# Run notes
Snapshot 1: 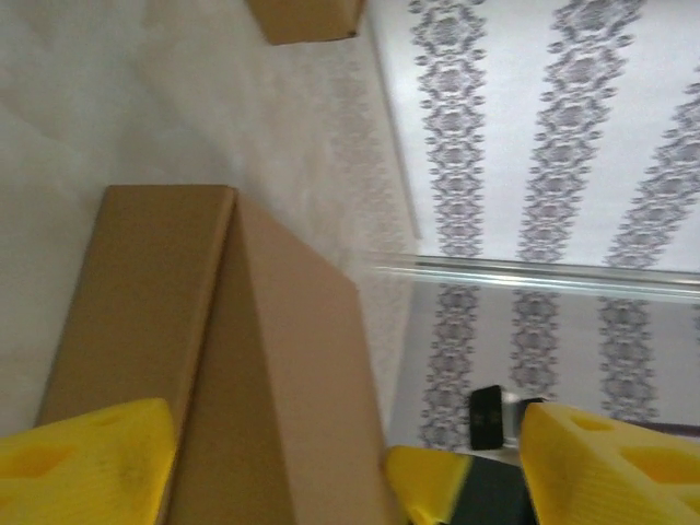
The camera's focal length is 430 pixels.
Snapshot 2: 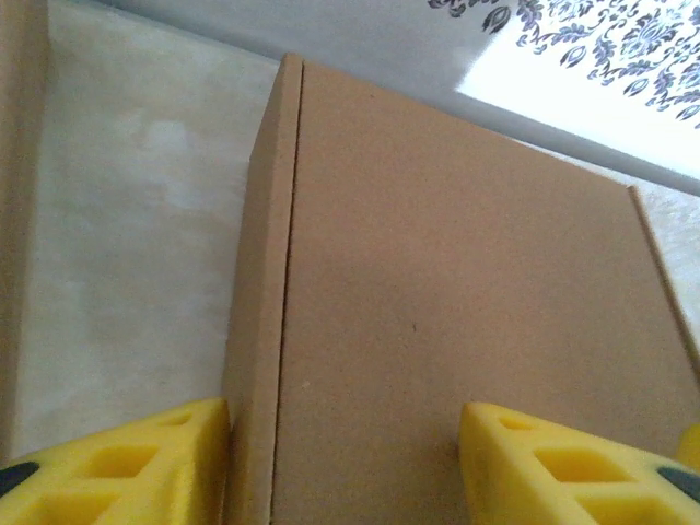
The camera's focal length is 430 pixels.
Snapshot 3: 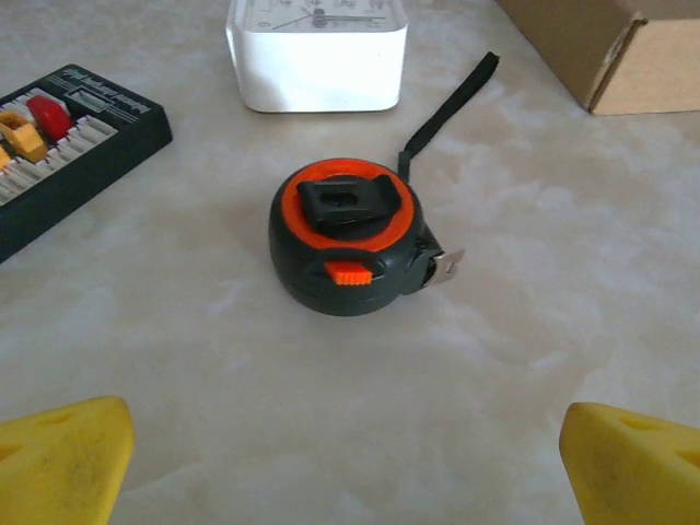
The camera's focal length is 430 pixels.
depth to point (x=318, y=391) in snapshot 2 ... 8.7 cm
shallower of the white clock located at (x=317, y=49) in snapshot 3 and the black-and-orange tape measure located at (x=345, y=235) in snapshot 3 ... the black-and-orange tape measure
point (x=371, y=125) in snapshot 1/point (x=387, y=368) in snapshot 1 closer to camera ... point (x=371, y=125) in snapshot 1
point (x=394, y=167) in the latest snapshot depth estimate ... 20.8 cm
